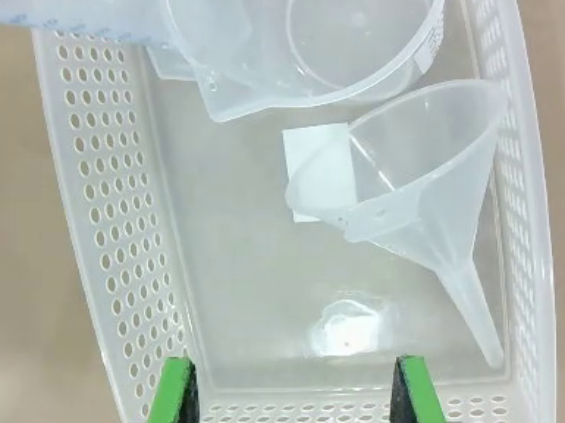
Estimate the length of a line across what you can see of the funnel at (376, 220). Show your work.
Real span ~ 10.0 cm
Edges: (296, 220), (479, 222)
Span in the image = sqrt((479 - 296)**2 + (222 - 220)**2) = 183 px
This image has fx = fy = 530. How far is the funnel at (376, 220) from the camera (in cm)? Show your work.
Distance from the camera = focal length * real span / span in the image = 530 * 10.0 / 183 = 29.0 cm
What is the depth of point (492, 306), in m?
0.275
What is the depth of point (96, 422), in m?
0.383
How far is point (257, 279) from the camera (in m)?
0.313
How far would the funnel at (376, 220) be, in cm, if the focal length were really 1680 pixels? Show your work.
Distance from the camera = focal length * real span / span in the image = 1680 * 10.0 / 183 = 91.8 cm
